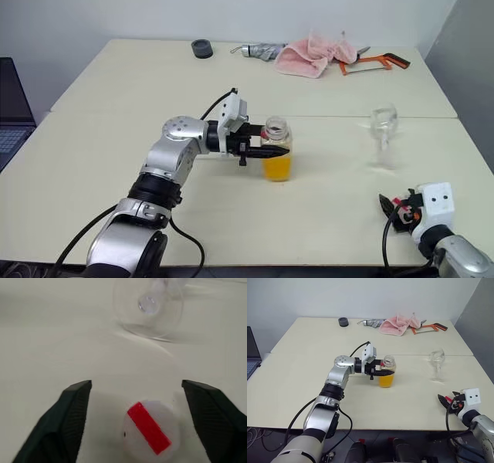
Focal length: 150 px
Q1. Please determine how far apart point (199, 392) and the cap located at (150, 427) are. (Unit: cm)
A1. Around 3.8 cm.

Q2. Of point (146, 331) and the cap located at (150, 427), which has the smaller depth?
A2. The cap located at (150, 427).

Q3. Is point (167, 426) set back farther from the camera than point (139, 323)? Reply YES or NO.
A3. NO.

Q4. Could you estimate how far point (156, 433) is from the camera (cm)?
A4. Around 9.5 cm.

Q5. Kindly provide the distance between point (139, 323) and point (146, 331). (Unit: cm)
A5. Around 1.5 cm.

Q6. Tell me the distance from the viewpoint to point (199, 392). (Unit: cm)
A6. Around 8.1 cm.

